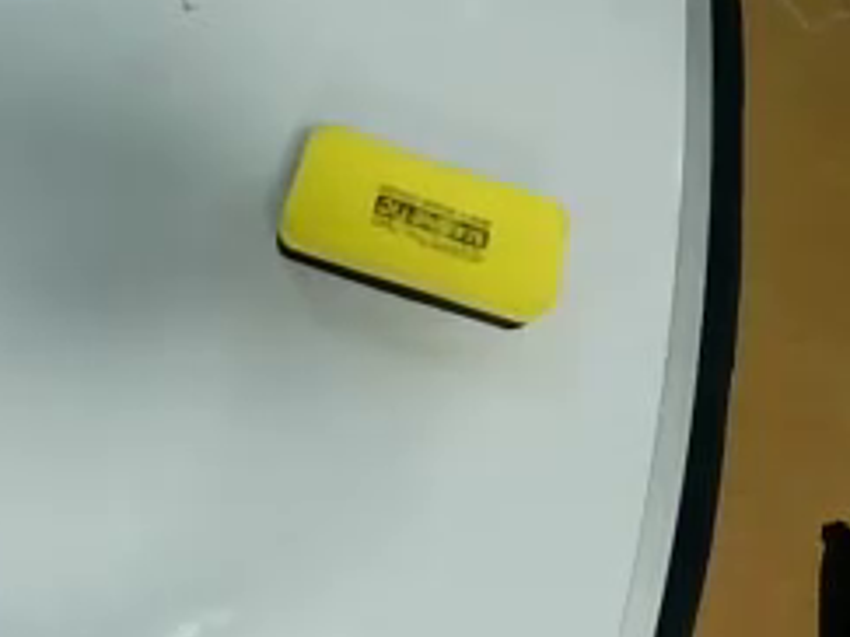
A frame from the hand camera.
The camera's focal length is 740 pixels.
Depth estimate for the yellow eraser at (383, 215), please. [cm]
27.6 cm
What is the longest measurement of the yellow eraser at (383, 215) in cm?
10.8 cm
